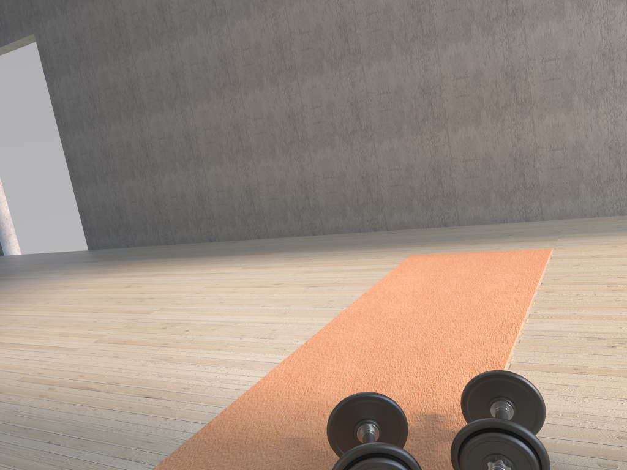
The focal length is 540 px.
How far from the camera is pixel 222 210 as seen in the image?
14.5 feet

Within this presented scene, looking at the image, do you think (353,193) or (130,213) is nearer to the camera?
(353,193)

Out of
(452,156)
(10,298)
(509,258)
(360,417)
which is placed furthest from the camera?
(10,298)

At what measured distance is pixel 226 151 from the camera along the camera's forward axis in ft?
13.9

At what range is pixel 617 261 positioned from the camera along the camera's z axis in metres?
2.29

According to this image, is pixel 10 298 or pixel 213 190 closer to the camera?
pixel 10 298

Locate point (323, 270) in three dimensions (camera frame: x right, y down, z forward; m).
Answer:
(0.06, 0.19, 2.98)

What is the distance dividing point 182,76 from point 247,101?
0.64 metres

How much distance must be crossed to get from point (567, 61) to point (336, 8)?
4.81 ft

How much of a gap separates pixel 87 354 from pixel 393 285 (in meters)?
1.35

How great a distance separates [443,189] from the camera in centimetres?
350

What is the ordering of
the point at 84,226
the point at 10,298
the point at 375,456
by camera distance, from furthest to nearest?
the point at 84,226 > the point at 10,298 > the point at 375,456

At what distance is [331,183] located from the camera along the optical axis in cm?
387

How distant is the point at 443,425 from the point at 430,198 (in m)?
2.39

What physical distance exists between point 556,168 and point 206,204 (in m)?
2.66

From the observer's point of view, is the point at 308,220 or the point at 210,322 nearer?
the point at 210,322

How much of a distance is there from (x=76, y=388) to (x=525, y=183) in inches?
104

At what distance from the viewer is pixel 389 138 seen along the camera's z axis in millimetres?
3588

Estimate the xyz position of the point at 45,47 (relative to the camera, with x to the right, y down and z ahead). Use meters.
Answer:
(-2.44, -1.71, 4.94)

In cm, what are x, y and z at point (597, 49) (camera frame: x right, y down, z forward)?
(152, -100, 291)

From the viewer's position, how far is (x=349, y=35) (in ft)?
11.6

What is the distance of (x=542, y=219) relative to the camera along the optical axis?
10.7 feet

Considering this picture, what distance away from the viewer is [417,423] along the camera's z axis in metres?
1.33
